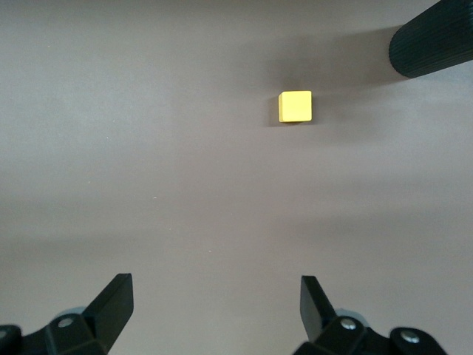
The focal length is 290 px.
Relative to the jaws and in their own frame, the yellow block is 4.2 inches right, 5.8 inches up and 13.1 inches forward.
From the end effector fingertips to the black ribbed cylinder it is 17.6 inches.
